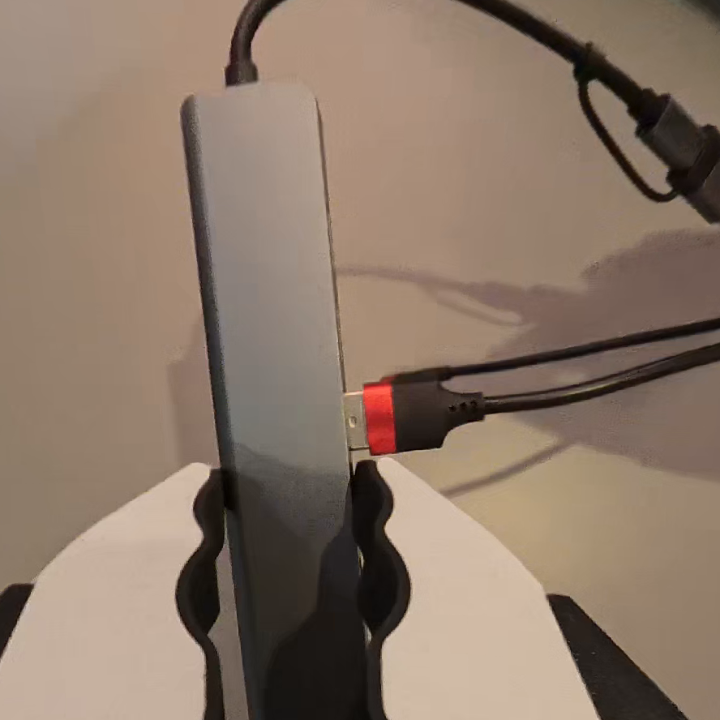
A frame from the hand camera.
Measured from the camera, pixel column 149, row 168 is 0.297 m away.
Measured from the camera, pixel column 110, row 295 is 0.276 m away.
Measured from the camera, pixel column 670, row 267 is 0.294 m away.
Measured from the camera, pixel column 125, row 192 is 0.292 m away.
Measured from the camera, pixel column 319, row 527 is 0.129 m away.
